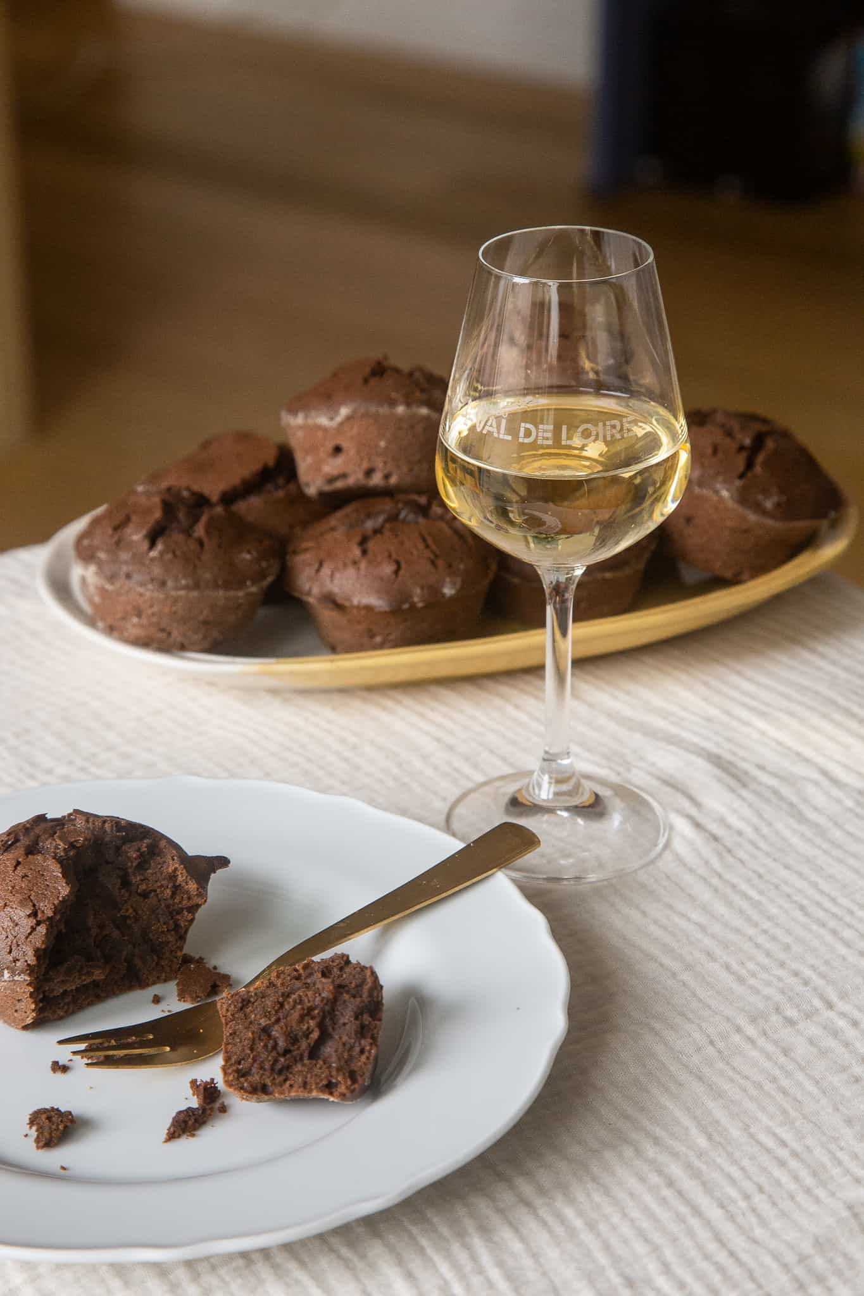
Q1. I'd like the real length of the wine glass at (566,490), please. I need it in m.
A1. 0.185 m.

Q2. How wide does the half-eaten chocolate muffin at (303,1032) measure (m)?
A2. 0.043 m.

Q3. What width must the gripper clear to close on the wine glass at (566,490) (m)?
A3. 0.067 m.

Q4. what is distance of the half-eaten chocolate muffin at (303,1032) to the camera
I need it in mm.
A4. 564 mm.

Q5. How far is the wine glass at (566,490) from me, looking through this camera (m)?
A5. 0.640 m.

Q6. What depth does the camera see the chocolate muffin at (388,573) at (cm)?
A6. 79.1 cm.

